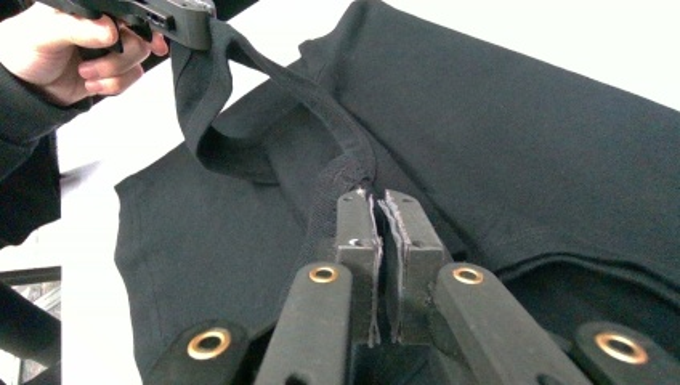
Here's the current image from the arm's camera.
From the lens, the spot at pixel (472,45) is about 27.0 centimeters away.
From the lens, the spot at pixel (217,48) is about 20.4 centimeters away.
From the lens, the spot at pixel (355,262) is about 7.8 centimeters away.
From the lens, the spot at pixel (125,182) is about 32.1 centimeters away.
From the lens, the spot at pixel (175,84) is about 22.8 centimeters away.
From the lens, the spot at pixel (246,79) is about 36.6 centimeters away.
